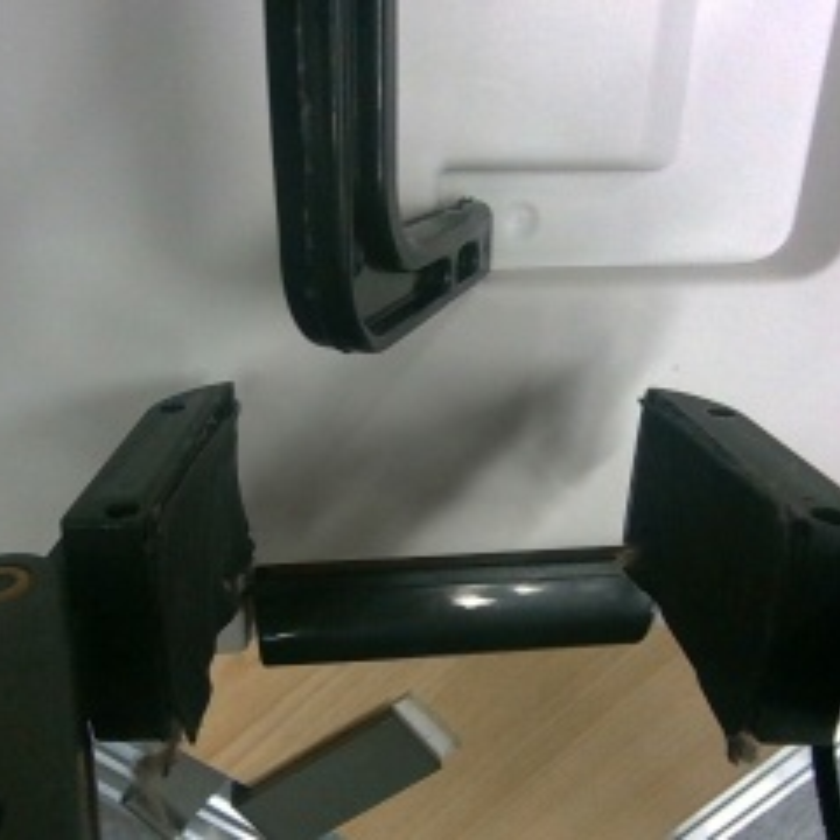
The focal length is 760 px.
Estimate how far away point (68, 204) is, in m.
0.101
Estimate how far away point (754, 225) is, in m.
0.112
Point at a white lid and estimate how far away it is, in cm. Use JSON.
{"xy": [61, 225], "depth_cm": 10.2}
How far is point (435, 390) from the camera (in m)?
0.115
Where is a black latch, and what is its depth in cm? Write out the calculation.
Position in the image: (449, 610)
Edge pixels: (448, 558), (454, 652)
Size in pixels = sqrt((454 - 448)**2 + (652 - 558)**2) = 94 px
Physical size ~ 1.6 cm
Depth = focal length * physical size / size in pixels = 760 * 1.6 / 94 = 12.9 cm
